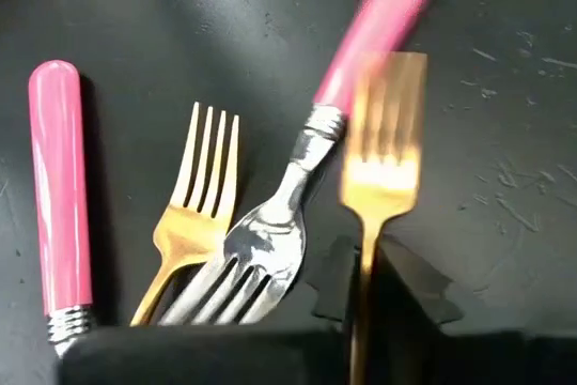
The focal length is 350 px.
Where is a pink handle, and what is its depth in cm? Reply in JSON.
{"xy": [59, 193], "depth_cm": 11.4}
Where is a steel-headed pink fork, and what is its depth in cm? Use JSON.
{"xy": [276, 241], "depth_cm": 10.6}
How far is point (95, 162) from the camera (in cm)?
12.3
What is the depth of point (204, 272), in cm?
10.6
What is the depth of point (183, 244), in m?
0.109
